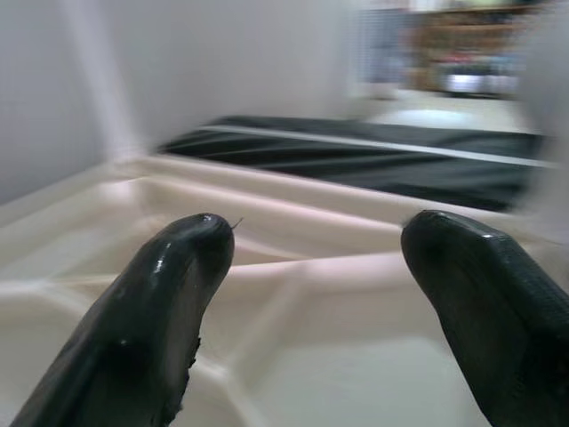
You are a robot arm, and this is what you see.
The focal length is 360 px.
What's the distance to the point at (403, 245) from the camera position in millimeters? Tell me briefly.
Close to 104mm.
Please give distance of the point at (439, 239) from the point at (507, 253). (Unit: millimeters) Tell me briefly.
Just about 18mm.
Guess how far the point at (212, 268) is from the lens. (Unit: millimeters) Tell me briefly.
About 87mm.
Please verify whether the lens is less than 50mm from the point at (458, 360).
nope
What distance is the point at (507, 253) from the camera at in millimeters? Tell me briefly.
I'd say 68mm.
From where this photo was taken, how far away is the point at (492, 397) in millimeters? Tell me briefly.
Roughly 67mm.
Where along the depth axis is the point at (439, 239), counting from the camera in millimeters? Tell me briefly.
I'd say 85mm.
